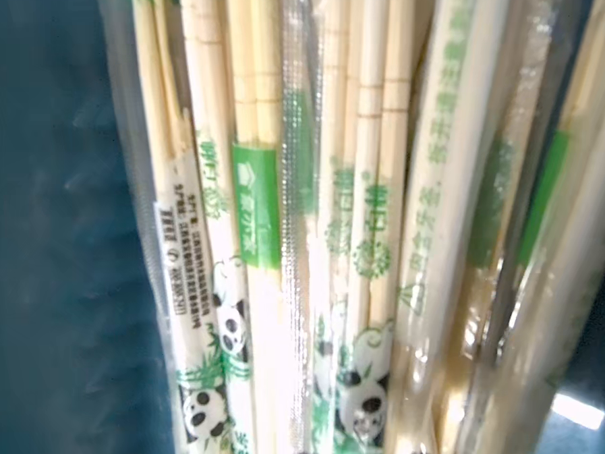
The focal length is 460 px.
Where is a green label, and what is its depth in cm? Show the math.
Position in the image: (255, 162)
Opposite edges: (254, 147), (258, 266)
Size in the image = √((258 − 254)² + (266 − 147)²) = 119 px
Real size ≈ 2.6 cm
Distance from the camera = focal length × real size ÷ size in the image = 460 × 2.6 ÷ 119 = 10.1 cm
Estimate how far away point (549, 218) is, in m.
0.087
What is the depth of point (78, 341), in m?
0.127
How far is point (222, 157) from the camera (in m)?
0.103
